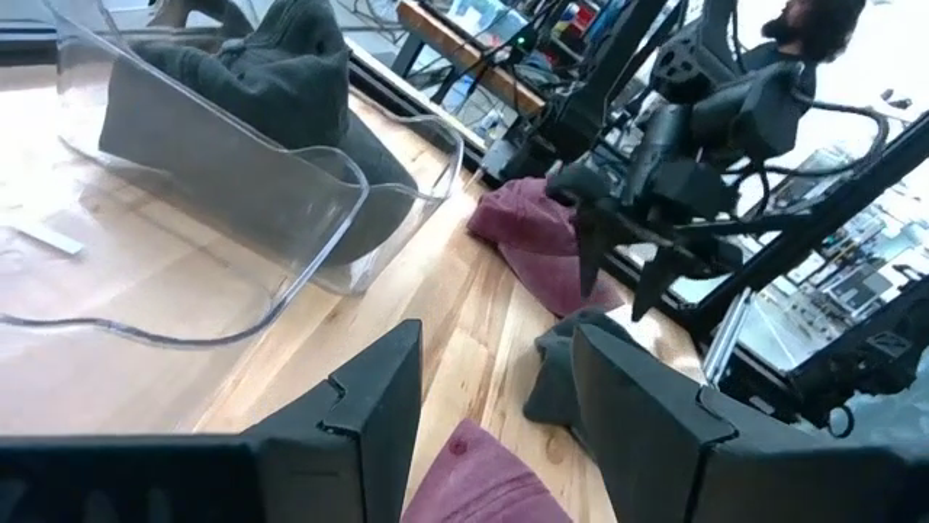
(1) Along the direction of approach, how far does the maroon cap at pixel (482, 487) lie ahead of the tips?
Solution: The maroon cap at pixel (482, 487) is 7.1 centimeters ahead.
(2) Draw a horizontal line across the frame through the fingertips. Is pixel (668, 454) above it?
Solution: No.
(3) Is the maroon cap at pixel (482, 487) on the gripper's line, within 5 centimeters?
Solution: no
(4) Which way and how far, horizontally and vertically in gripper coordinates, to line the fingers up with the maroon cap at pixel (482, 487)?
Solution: The sideways and vertical offset from the gripper's axis to the maroon cap at pixel (482, 487) is 0.4 centimeters to the left and 11.3 centimeters down.
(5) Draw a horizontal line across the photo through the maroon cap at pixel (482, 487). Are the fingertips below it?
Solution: No.
